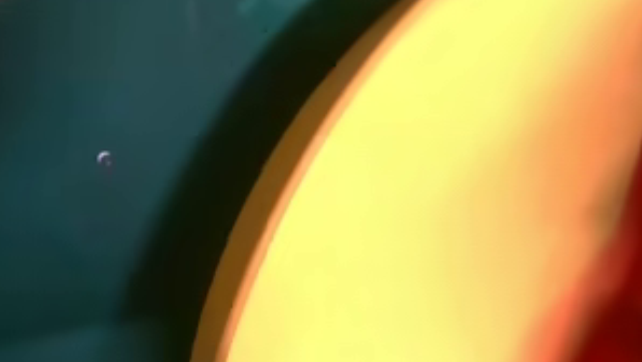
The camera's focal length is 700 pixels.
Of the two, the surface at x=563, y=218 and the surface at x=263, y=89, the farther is the surface at x=563, y=218.
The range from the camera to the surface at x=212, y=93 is 11 centimeters.
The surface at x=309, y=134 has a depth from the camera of 12 centimeters.
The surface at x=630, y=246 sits 17 centimeters from the camera.
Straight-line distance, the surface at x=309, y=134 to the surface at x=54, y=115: 4 centimeters.
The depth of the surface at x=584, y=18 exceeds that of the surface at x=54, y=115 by 4 centimeters.
